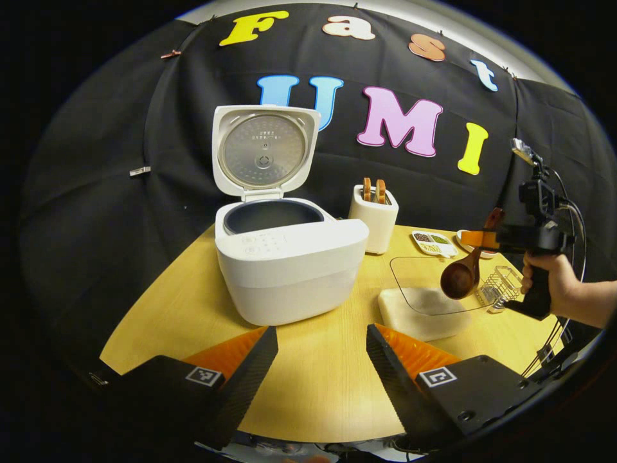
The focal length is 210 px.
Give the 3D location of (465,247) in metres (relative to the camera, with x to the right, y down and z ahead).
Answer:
(0.583, 0.064, 0.599)

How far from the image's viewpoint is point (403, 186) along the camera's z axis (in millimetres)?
772

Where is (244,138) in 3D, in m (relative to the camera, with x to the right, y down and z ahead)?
(-0.141, -0.229, 0.390)

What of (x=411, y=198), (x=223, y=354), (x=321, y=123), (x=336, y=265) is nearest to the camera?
(x=223, y=354)

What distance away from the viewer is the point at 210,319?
0.322 m

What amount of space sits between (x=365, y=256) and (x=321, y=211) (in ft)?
0.686

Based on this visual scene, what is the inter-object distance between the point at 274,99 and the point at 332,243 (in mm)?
705

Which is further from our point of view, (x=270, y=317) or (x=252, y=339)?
(x=270, y=317)

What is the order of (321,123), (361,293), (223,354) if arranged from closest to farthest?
(223,354)
(361,293)
(321,123)

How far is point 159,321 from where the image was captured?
0.284 meters

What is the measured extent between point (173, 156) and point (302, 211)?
2.222 feet

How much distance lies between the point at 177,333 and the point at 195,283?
155 millimetres

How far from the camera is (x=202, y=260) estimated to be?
0.487 m

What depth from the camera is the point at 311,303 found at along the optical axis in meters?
0.305

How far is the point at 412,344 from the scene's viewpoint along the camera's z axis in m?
0.101

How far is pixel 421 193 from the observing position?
78.0 cm

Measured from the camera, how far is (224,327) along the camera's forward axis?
1.018 feet

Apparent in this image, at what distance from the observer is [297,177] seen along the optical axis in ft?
1.664

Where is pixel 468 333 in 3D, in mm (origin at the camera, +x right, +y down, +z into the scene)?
(336, 245, 280)

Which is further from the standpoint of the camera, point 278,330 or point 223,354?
point 278,330

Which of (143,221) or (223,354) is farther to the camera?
(143,221)

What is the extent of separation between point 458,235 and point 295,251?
72.9 cm

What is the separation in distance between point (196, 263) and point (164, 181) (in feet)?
1.772
